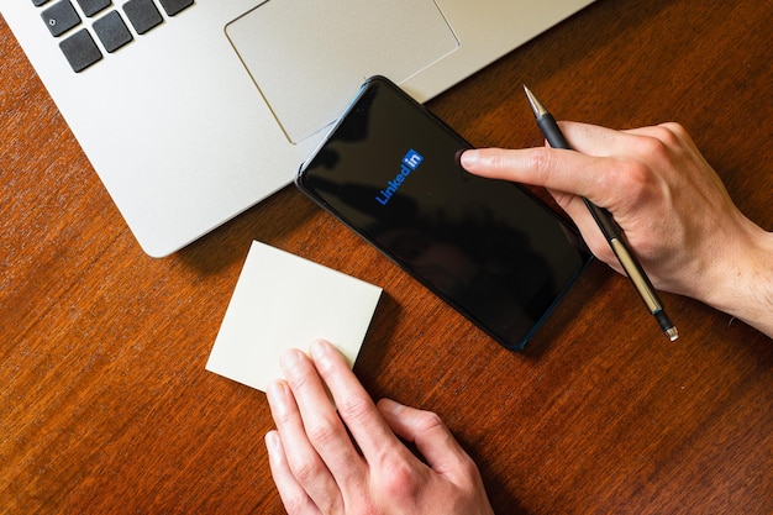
<question>Figure out the length of the black pen @ (608, 225). Give it in centimetres. A rough figure will do. Number only.</question>
<answer>15</answer>
<question>For the white paper note @ (288, 314), is its width over 5 centimetres?</question>
<answer>yes</answer>
